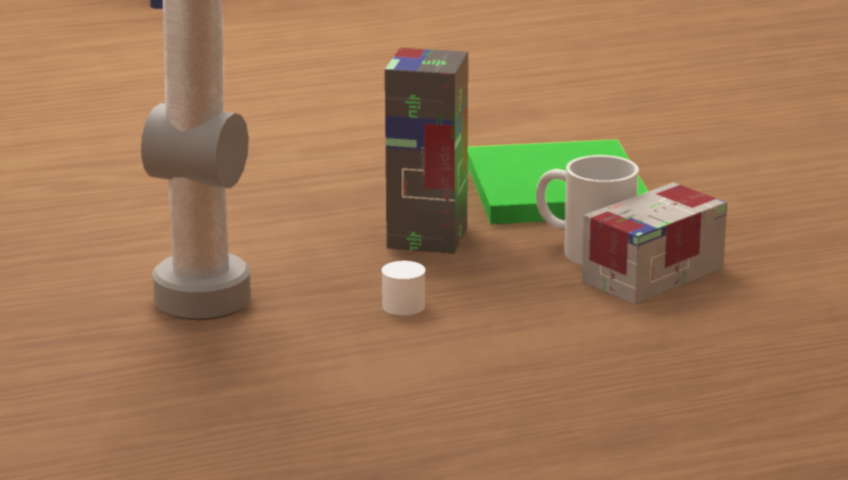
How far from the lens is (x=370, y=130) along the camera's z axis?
2.518 metres

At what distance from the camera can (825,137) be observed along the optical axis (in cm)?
249.1

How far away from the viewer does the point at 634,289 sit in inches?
81.54

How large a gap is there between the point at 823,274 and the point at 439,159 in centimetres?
39.4

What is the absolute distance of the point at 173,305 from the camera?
2046mm

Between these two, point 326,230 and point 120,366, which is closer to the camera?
point 120,366

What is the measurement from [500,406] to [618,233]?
0.863ft

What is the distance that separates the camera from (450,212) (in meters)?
2.173

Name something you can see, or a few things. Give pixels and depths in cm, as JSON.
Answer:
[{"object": "cylinder", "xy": [403, 288], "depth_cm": 204.7}]

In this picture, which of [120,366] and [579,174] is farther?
[579,174]

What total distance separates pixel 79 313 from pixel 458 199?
0.397 metres

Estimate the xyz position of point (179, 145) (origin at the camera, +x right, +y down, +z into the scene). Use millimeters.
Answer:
(-224, -86, 1992)

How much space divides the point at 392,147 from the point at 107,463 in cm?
50.9

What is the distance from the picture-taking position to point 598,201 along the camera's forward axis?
6.992 ft

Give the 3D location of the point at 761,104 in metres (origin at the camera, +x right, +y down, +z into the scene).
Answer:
(0.402, -0.161, 2.595)

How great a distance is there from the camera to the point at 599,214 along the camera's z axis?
82.59 inches

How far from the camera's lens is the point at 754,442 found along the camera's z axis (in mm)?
1826
